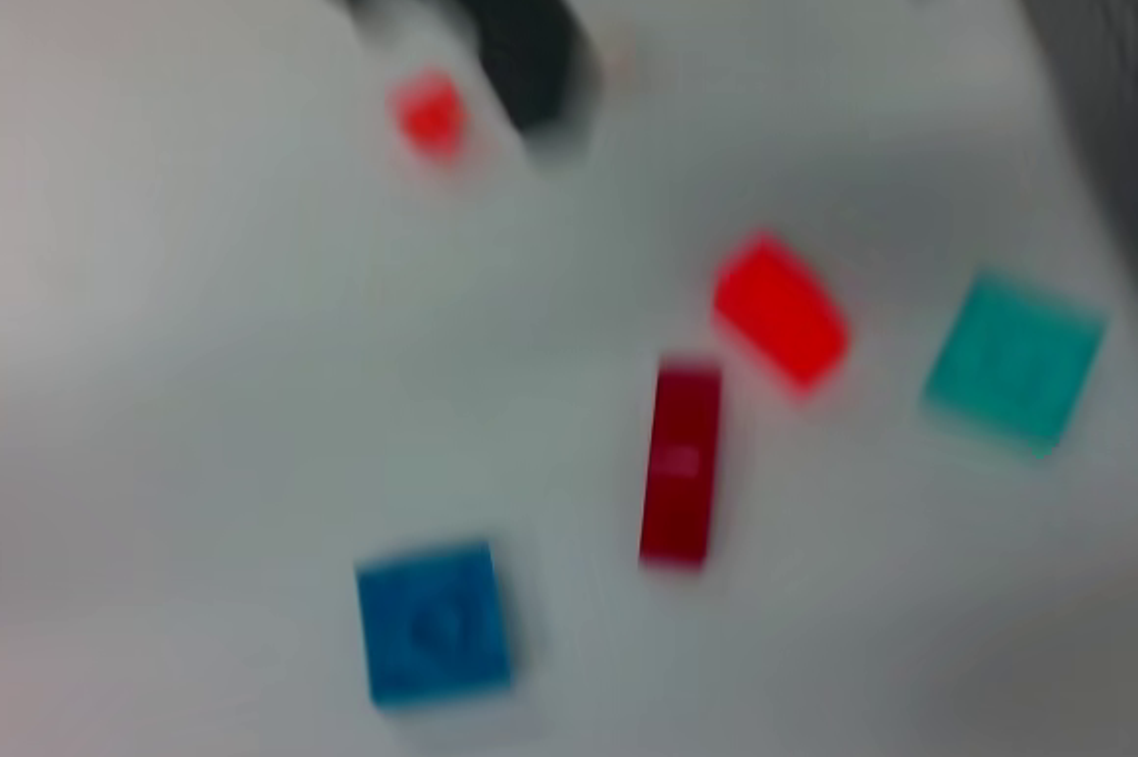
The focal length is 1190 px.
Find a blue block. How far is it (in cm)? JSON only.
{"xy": [436, 620], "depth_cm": 25.5}
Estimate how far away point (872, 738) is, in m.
0.25
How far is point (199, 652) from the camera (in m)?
0.27
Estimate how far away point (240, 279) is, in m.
0.30
